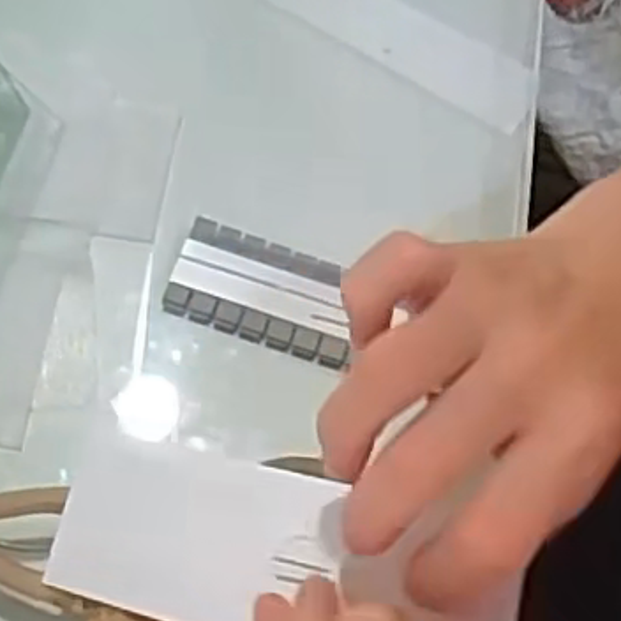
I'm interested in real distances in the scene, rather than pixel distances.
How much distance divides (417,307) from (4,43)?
27.2 cm

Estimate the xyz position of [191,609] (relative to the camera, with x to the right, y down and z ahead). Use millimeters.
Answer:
(-37, 89, 328)

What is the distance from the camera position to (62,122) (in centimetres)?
44.0

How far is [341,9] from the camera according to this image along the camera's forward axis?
490 mm

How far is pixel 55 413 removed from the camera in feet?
1.300

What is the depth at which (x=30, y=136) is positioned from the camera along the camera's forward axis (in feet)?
1.422

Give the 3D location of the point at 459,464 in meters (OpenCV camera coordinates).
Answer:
(0.036, 0.038, 0.275)

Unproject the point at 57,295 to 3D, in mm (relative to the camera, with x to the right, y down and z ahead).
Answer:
(-101, -6, 415)

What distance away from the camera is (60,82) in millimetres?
457

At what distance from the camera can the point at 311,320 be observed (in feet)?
1.372

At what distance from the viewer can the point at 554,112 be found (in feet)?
2.878

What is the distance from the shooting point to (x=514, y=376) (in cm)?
28.4

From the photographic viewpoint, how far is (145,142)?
17.69 inches
